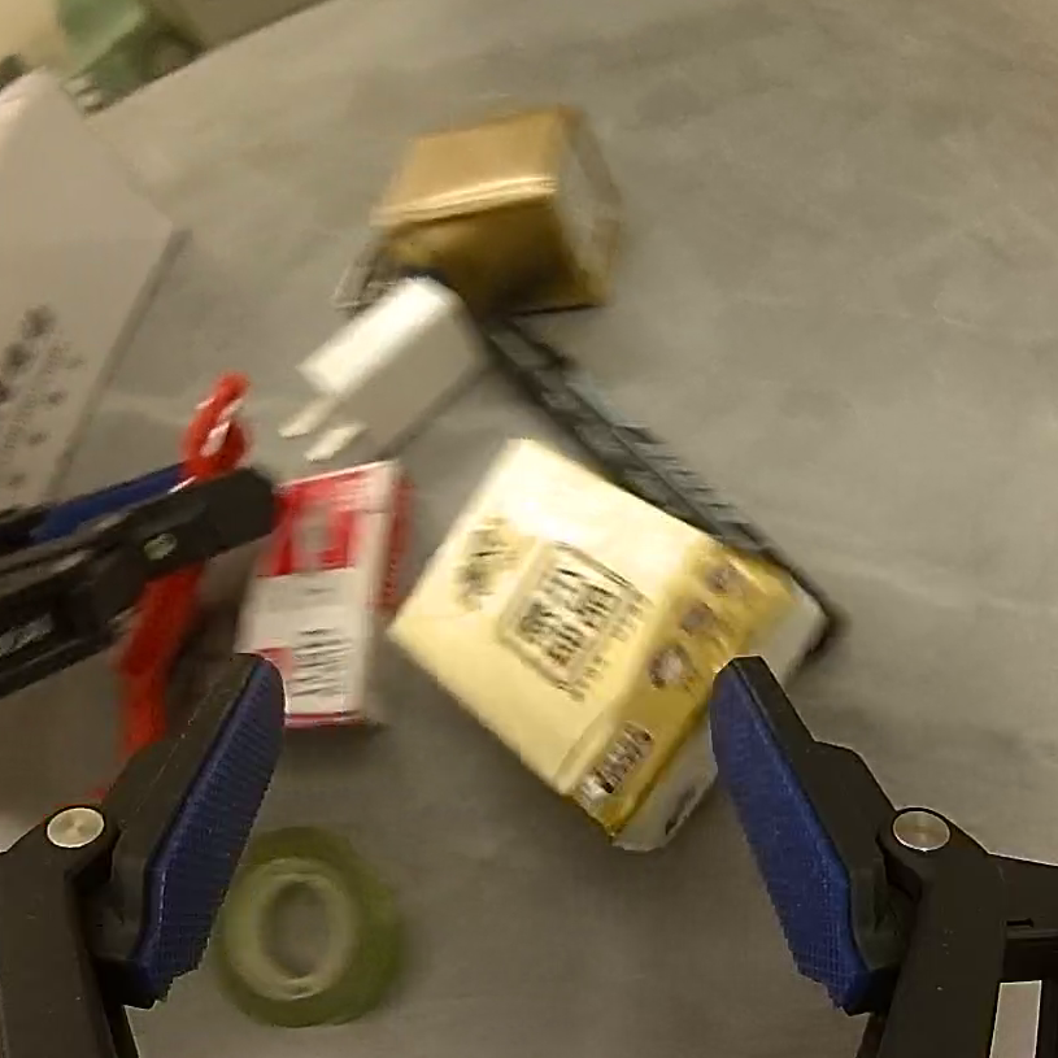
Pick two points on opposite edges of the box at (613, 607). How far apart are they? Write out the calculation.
Real size ≈ 5.0 cm
Edge pixels: (511, 749), (676, 521)
Size in the image = sqrt((676 - 511)^2 + (749 - 521)^2) = 281 px
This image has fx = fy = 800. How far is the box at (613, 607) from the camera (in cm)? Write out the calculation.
Depth = focal length * real size / size in the image = 800 * 5.0 / 281 = 14.2 cm
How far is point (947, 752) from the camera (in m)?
0.126
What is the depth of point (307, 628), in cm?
18.2
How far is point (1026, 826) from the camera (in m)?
0.111
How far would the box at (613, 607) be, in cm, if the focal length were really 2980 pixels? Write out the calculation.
Depth = focal length * real size / size in the image = 2980 * 5.0 / 281 = 53.0 cm
